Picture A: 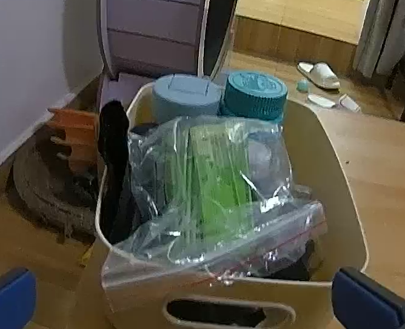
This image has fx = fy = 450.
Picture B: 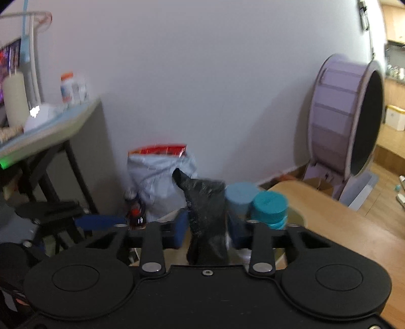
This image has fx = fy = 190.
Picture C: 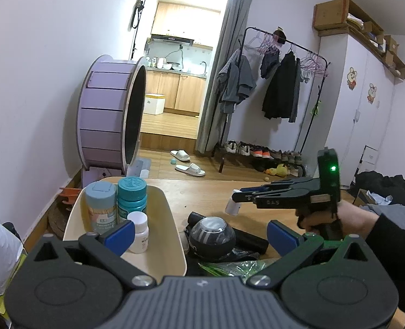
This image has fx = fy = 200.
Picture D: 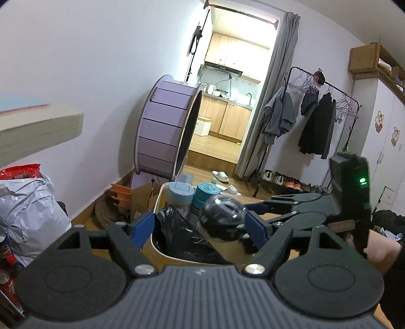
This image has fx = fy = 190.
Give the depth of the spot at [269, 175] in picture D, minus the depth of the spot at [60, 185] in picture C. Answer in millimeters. 960 millimeters.
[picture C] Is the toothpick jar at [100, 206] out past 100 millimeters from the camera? Yep.
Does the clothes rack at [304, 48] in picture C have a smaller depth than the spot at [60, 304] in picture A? Nope.
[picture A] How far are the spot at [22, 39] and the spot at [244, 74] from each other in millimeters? 836 millimeters.
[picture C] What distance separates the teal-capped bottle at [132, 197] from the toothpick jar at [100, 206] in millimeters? 48 millimeters.
